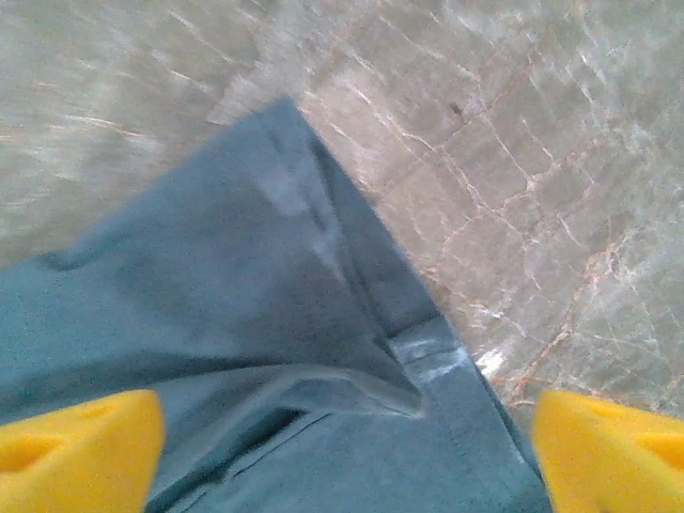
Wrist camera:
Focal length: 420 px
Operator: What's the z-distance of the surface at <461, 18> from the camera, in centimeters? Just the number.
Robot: 15
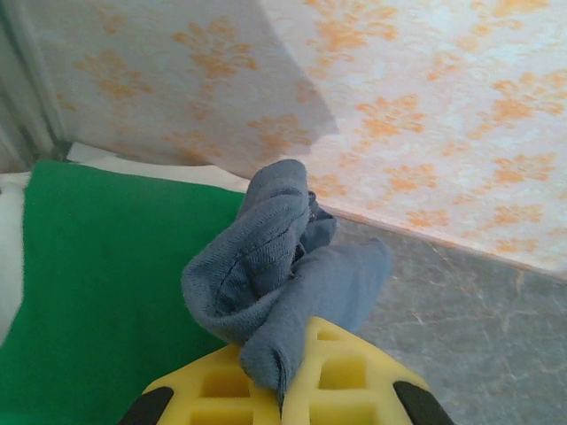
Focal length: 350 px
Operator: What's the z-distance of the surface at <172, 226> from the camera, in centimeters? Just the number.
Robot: 28
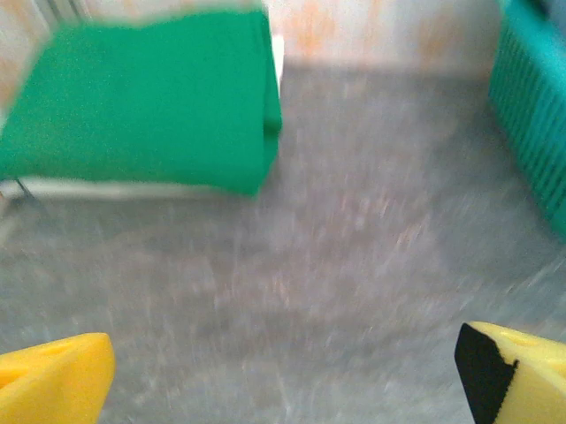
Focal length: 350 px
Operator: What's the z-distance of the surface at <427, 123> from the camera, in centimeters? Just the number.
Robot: 35
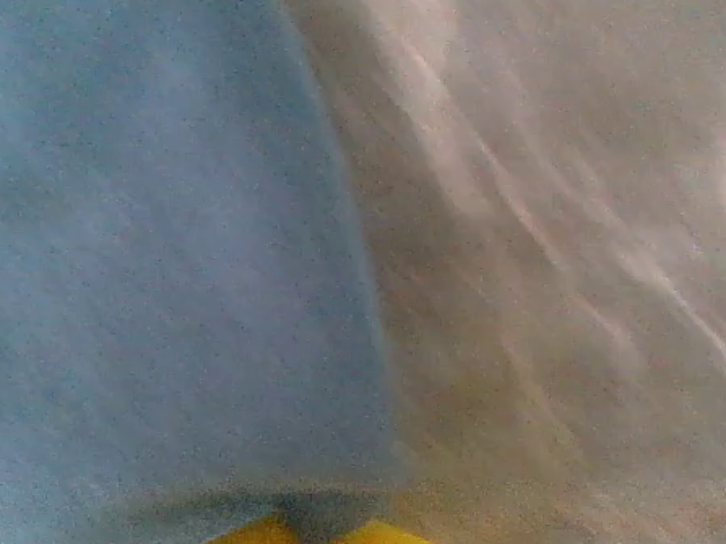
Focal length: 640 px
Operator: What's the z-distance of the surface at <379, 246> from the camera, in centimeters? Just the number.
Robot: 8
